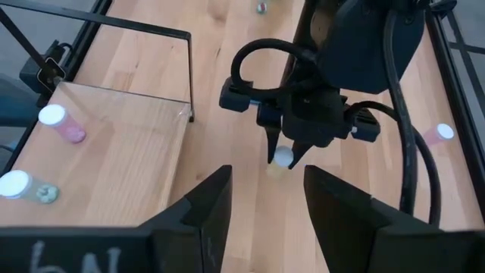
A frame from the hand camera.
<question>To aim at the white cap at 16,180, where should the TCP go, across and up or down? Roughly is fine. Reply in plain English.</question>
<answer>It needs 23 centimetres left and 7 centimetres down.</answer>
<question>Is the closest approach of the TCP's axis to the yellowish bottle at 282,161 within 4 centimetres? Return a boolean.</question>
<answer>false</answer>
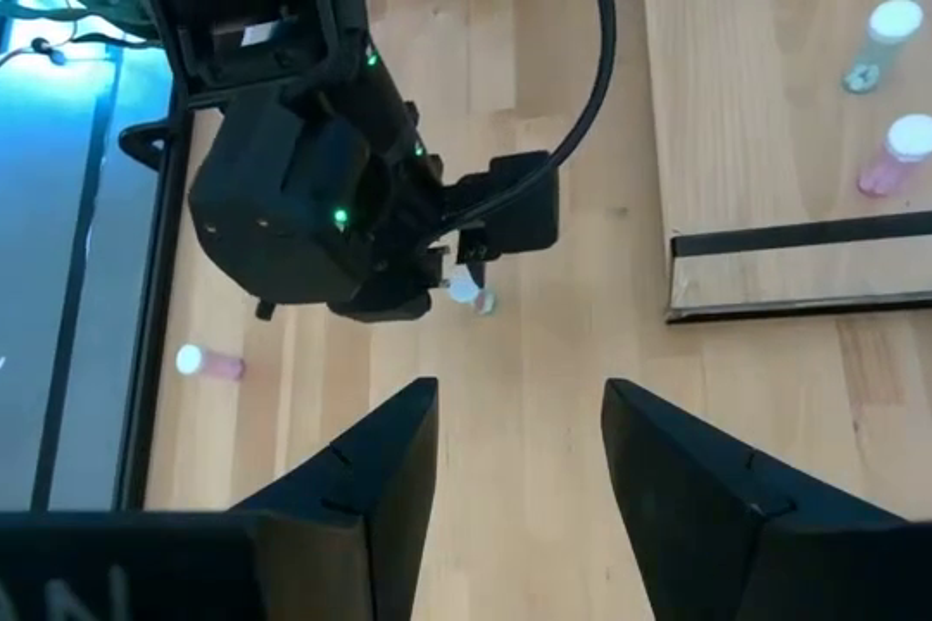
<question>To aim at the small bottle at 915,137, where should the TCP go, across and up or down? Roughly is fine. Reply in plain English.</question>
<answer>It needs 25 centimetres right and 4 centimetres up.</answer>
